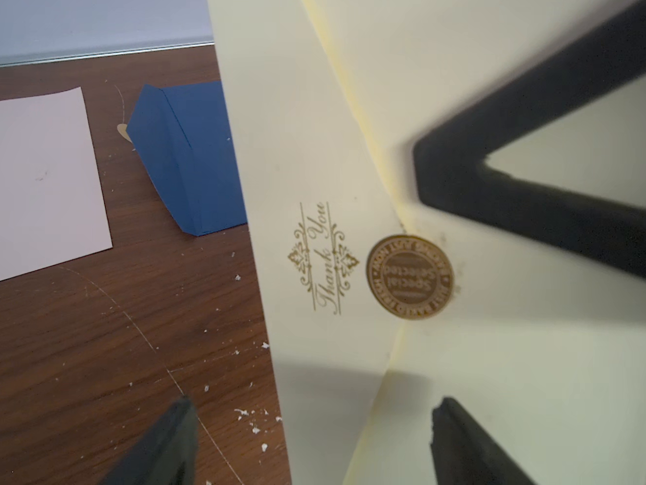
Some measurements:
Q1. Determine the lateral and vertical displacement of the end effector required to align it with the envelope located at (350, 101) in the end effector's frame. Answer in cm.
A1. 1.0 cm right / 7.4 cm up

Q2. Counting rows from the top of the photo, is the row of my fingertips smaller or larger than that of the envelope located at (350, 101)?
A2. larger

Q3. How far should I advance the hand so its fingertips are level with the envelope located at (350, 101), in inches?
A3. 1.2 in

